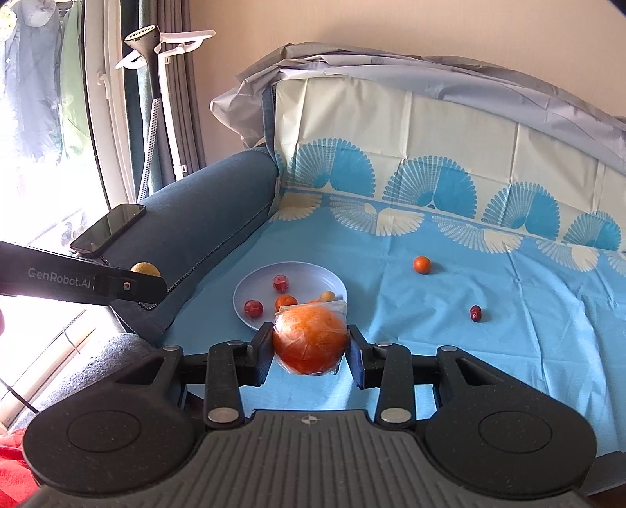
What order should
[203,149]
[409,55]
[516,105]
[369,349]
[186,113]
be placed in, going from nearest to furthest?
[369,349]
[516,105]
[409,55]
[186,113]
[203,149]

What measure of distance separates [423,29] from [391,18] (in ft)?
0.364

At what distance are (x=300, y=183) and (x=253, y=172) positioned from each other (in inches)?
6.07

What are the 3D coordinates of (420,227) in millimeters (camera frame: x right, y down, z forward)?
(290, -92, 742)

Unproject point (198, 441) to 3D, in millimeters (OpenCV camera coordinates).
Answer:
(-23, 37, 49)

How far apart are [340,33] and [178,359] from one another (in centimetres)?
104.8

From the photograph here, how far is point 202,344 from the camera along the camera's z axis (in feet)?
1.419

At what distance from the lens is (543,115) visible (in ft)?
1.787

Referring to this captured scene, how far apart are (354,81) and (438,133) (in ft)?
0.900

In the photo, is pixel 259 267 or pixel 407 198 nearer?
pixel 259 267

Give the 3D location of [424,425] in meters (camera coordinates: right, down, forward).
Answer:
(0.025, 0.036, 0.054)

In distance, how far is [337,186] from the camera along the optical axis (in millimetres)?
834

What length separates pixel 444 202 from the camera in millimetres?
759

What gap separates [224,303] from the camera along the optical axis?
505 mm

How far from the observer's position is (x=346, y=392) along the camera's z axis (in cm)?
36.4

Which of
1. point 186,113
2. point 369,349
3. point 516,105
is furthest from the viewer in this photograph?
point 186,113

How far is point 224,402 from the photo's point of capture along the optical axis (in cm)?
6.3

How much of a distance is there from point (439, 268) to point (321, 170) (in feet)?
1.443

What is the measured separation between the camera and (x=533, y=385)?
0.325m

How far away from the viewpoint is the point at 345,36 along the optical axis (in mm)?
755

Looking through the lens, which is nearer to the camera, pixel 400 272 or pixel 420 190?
pixel 400 272

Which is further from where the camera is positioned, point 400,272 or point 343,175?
point 343,175

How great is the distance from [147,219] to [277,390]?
0.376m
